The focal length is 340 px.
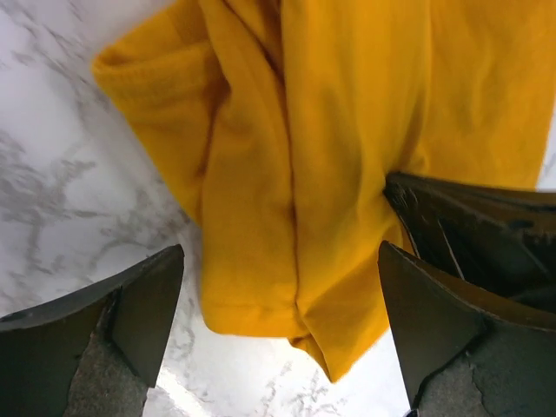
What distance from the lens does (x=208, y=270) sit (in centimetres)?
14.9

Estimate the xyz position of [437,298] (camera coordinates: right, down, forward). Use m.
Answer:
(0.042, 0.024, 0.092)

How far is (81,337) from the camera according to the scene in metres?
0.074

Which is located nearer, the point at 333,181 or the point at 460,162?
the point at 333,181

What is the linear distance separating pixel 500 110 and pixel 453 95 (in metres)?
0.038

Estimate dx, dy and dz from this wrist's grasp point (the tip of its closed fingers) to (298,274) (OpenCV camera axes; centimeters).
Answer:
(0.9, 1.1, 0.6)

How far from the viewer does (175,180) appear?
13.1 centimetres

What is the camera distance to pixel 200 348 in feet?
0.576

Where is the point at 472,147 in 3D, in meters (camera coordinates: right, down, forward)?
(0.115, -0.038, 0.205)

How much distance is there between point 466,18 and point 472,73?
0.090 feet

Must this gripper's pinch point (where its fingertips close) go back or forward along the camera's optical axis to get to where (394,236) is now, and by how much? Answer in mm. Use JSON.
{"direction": "forward", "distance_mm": 47}

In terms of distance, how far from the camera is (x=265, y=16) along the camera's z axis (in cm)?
11.1

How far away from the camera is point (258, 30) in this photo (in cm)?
11.1

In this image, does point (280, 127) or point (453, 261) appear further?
point (453, 261)

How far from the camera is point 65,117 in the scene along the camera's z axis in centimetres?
11.6

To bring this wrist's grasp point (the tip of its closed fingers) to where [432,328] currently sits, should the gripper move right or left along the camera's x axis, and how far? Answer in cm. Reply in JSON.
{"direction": "right", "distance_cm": 4.4}

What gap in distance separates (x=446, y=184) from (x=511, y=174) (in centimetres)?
8.9

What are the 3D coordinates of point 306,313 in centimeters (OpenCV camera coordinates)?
(1.2, 5.2, 17.2)

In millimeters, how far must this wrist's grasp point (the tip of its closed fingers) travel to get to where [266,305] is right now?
30

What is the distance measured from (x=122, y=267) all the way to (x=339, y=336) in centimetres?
11.3

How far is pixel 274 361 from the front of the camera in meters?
0.209

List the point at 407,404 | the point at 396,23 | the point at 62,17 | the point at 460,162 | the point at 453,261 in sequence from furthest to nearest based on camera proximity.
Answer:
the point at 407,404, the point at 460,162, the point at 453,261, the point at 396,23, the point at 62,17

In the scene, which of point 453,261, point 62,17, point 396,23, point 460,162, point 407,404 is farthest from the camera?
point 407,404

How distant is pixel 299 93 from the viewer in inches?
4.65

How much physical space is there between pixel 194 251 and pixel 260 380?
0.102m

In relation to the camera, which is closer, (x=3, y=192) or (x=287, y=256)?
(x=3, y=192)

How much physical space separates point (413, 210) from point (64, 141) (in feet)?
0.523
